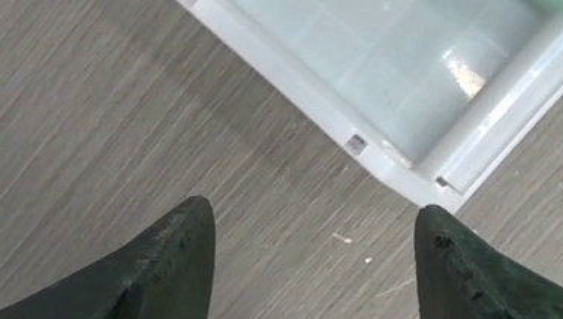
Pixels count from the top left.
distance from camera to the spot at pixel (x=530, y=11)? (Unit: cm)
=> About 31.2 cm
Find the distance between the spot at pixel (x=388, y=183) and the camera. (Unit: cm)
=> About 26.1 cm
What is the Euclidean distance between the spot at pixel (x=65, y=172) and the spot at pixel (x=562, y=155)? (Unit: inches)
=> About 10.3 in
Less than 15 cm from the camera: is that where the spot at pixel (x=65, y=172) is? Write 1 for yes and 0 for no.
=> 0
